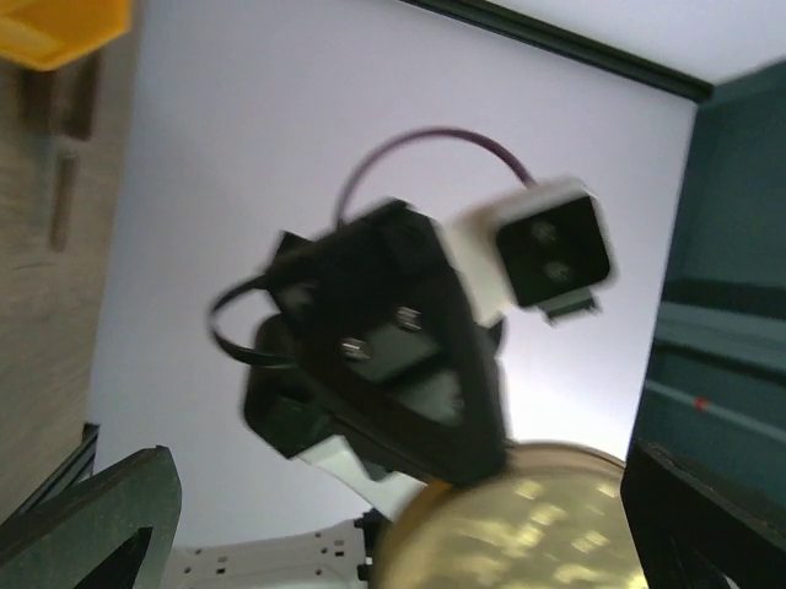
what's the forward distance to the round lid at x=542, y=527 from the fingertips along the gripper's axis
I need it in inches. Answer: approximately 0.4 in
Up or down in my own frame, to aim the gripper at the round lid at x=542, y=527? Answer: down
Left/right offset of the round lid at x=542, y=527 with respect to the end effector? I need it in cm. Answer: right 3.4 cm
